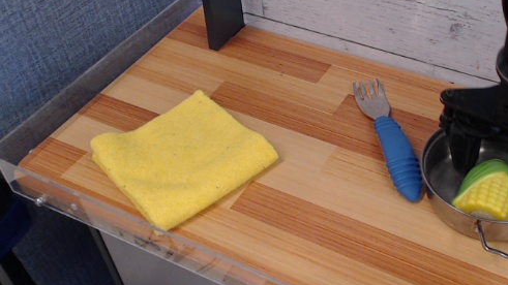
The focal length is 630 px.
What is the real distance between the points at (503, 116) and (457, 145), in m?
0.04
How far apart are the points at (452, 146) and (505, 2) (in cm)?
11.5
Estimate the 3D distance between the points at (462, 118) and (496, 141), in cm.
2.8
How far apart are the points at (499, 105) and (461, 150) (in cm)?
5.1
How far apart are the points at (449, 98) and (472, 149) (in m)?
0.04
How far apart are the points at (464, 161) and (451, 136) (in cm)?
2.5
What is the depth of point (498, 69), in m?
0.36
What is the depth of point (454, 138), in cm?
41.3
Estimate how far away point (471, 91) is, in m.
0.41
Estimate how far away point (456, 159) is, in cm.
43.0
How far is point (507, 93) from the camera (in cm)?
36.6
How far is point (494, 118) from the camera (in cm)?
39.1
